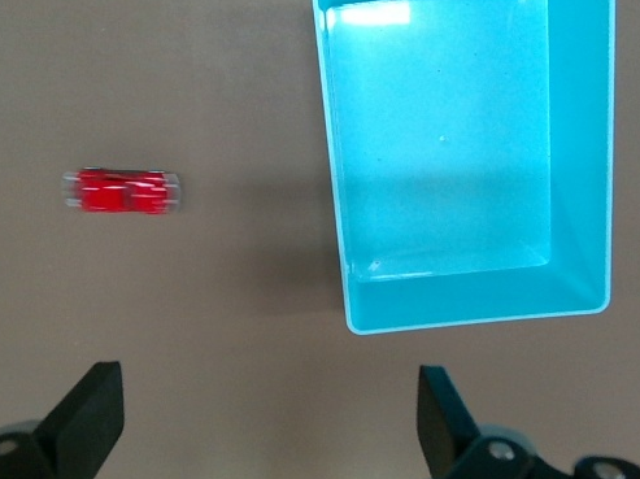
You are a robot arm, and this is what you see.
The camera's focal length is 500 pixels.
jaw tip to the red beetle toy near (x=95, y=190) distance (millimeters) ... 430
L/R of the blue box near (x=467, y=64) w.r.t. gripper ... right
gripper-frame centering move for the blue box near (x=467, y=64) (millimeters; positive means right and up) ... (176, 152)
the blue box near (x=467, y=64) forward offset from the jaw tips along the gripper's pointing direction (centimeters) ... 36
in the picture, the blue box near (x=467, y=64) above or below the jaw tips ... above
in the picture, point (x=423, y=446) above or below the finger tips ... below
